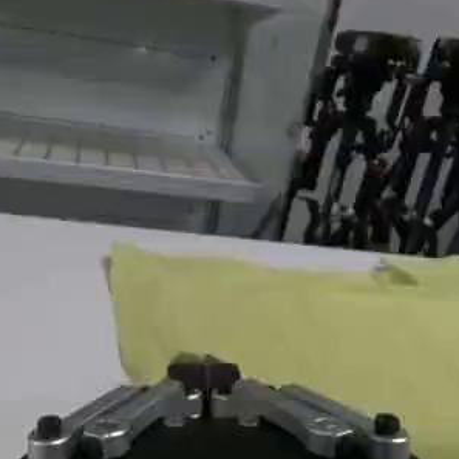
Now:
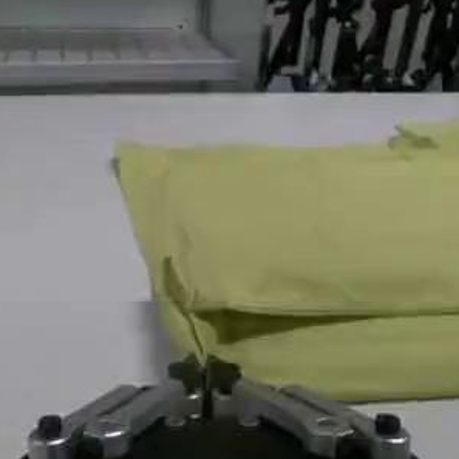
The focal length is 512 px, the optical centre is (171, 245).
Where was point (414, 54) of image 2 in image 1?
[435, 196]
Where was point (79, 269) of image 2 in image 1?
out of view
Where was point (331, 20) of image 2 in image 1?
[358, 156]
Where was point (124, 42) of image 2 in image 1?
[143, 147]
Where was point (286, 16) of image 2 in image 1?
[310, 142]
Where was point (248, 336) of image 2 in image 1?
out of view
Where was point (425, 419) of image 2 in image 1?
out of view
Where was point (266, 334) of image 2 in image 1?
out of view
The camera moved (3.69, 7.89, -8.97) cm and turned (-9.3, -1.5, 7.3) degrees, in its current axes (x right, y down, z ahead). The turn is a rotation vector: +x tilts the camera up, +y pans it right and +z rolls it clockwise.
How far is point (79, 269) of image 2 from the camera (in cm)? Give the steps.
In image 1: out of view, so can't triangulate
Depth ≈ 29.8 cm
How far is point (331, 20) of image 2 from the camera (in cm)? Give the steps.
In image 1: (358, 156)
Lens distortion: small
Without the rotation = (358, 156) rotated by (9.3, 1.5, -7.3) degrees = (363, 40)
Disparity in x = 363 - 331 = 32 px
Pixels from centre = 363 - 171 = 192 px
Depth = (focal length · move right - pixels from centre · move ahead) / disparity = (512 · 3.69 - 192 · (-8.97)) / 32 = (1889.28 - (-1722.24)) / 32 = 3611.52 / 32 = 112.9 cm
